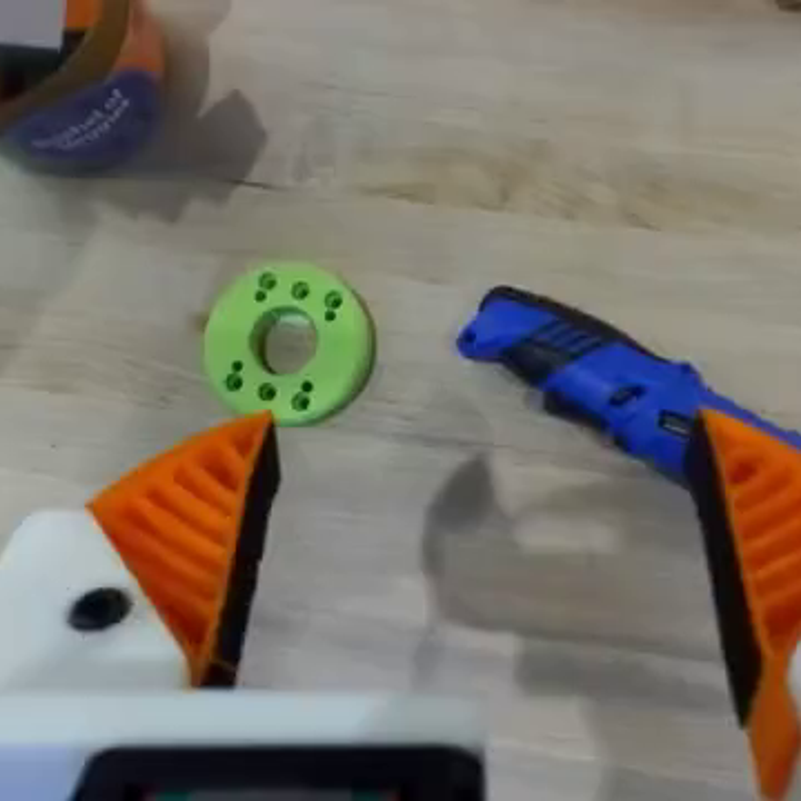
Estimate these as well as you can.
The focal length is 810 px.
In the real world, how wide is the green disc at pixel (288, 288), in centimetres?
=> About 9.1 centimetres.
